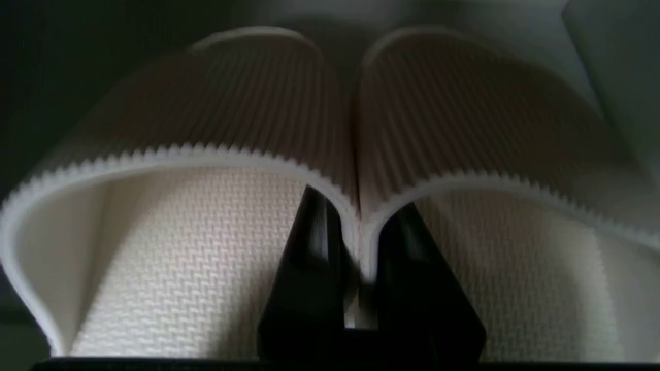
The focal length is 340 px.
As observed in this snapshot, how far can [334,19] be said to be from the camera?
25.6 cm

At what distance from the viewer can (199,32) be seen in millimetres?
259

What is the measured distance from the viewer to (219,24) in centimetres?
25.6

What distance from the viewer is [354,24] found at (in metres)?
0.26
